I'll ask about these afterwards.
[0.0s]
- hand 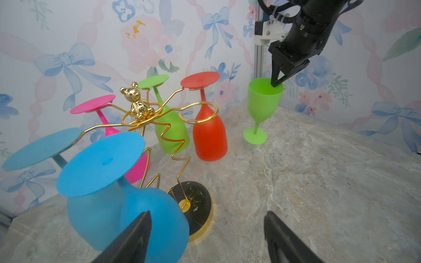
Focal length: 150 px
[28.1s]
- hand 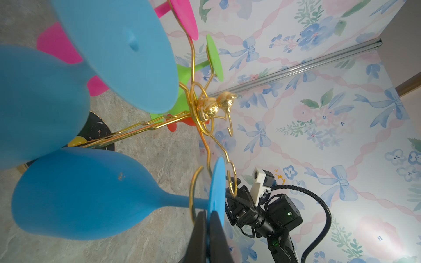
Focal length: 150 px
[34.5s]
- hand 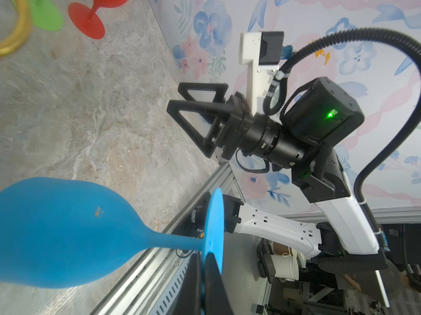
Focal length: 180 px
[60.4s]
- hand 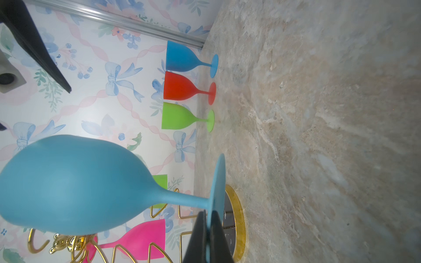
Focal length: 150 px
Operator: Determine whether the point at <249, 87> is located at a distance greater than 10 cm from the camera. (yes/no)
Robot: Yes
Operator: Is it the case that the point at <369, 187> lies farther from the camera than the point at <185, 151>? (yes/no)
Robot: No
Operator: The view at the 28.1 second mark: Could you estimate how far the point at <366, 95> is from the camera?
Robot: 68.5 cm
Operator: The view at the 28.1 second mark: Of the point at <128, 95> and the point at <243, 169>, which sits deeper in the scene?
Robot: The point at <243, 169>
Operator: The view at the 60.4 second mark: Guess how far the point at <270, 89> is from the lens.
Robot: 25.3 cm
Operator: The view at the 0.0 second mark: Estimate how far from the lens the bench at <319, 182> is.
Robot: 41.3 cm
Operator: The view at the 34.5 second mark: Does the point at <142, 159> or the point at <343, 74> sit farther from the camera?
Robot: The point at <343, 74>
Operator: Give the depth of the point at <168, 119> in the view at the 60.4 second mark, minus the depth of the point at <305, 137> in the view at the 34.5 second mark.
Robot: 20.2 cm
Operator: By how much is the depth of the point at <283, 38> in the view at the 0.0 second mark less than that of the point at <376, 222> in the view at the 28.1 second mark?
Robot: 28.1 cm
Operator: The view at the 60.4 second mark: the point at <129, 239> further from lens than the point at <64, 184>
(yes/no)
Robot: Yes
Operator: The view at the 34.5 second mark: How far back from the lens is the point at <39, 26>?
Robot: 32.4 cm
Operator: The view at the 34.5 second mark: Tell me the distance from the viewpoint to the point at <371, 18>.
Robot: 44.9 cm
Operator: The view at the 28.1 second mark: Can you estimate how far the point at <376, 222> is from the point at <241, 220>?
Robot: 64.8 cm
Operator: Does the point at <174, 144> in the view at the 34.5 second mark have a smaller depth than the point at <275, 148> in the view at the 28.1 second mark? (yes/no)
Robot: Yes
